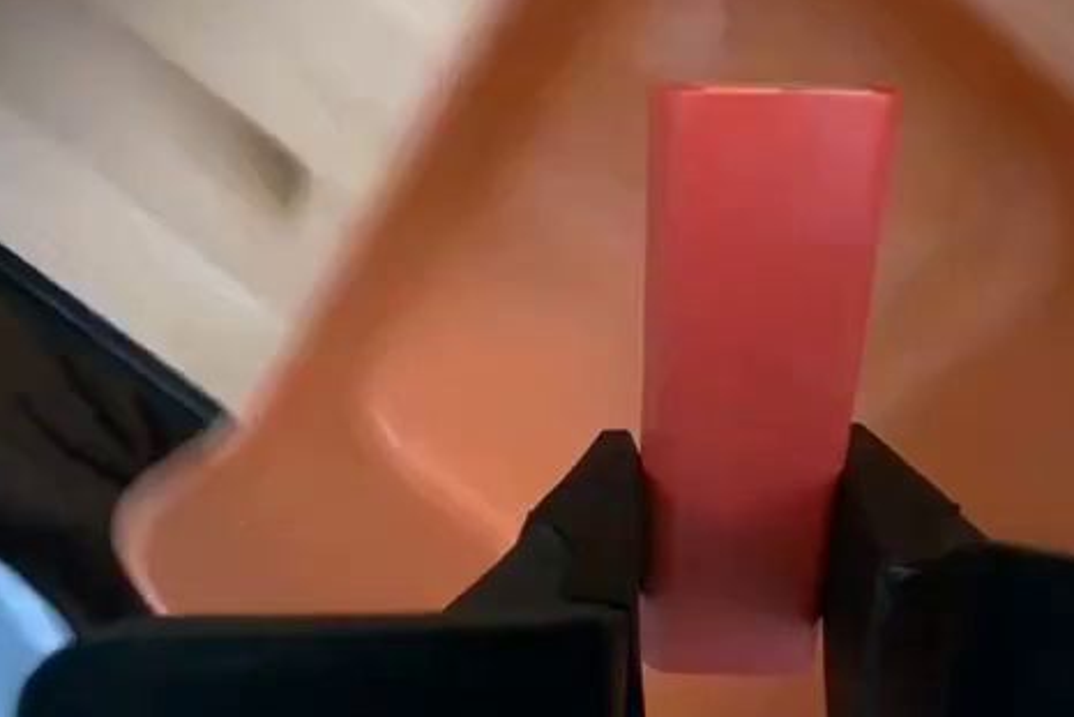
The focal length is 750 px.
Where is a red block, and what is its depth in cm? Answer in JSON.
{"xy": [770, 155], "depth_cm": 7.3}
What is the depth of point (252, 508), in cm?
18.4
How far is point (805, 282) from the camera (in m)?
0.077
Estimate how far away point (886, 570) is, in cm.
6.3
